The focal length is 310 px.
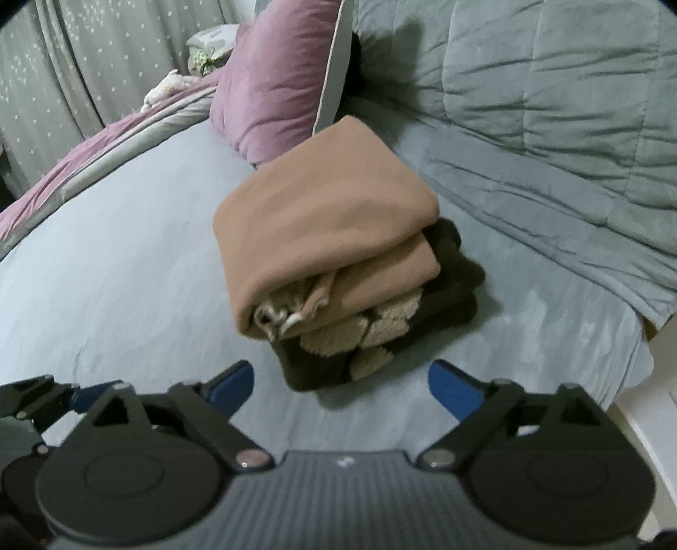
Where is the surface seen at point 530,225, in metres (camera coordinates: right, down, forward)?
(0.212, -0.072, 0.308)

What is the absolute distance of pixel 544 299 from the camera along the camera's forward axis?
0.919 ft

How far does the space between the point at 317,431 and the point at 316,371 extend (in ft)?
0.21

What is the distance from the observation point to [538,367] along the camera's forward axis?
0.821ft

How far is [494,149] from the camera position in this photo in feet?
1.16

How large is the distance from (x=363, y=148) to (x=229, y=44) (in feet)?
5.79

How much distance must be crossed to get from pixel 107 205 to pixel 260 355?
28.25 inches

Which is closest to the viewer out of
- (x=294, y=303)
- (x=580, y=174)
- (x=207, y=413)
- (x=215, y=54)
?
(x=207, y=413)

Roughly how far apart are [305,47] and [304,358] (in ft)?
1.33

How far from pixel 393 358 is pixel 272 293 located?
0.476 ft

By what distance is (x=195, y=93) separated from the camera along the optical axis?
865 mm

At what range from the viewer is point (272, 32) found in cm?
34.9

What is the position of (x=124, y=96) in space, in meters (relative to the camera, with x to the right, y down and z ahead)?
(-1.659, -1.455, 1.599)

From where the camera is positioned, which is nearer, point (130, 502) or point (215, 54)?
point (130, 502)

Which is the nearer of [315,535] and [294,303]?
[315,535]

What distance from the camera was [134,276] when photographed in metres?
0.44

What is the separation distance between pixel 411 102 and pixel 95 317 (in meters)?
0.64

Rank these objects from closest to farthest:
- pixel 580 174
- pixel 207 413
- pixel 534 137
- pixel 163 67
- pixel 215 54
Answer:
pixel 207 413 → pixel 580 174 → pixel 534 137 → pixel 215 54 → pixel 163 67

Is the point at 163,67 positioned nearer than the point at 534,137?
No

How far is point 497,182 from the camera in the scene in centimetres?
34.7

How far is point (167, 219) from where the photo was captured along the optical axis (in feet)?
1.73

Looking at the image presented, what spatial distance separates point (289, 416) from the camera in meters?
0.28

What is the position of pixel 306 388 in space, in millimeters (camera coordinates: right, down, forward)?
(-33, 86, 263)
